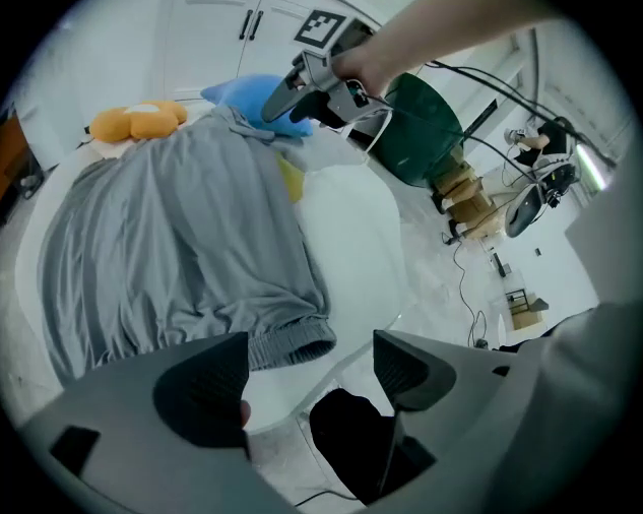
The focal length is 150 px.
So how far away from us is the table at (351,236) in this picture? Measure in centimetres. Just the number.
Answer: 22.3
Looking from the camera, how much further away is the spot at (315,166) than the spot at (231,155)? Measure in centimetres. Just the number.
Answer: 16.2
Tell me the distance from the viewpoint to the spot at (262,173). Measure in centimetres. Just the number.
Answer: 19.1
